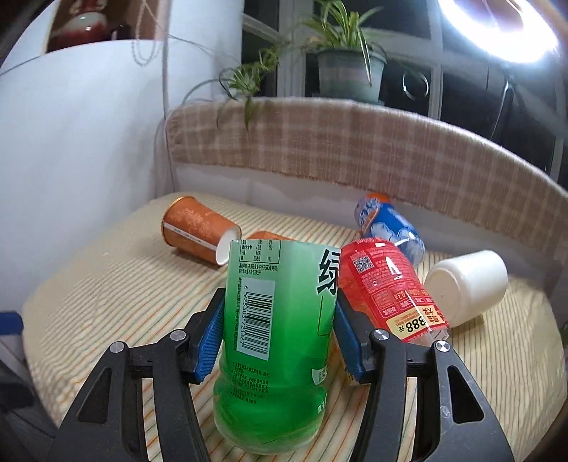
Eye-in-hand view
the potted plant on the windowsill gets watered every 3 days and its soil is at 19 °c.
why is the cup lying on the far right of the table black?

it's actually white, not black.

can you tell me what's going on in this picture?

a black gripper is over a striped table with bottles and cups lying around, and there's a checked curtain and some potted greenery by the window behind.

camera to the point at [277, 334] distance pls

8.5 centimetres.

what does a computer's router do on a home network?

it passes data between your devices and the internet.

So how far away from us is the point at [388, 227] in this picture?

22.7 centimetres.

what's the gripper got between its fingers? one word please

bottle

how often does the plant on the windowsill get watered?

every 3 days

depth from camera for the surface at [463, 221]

25.3 centimetres.

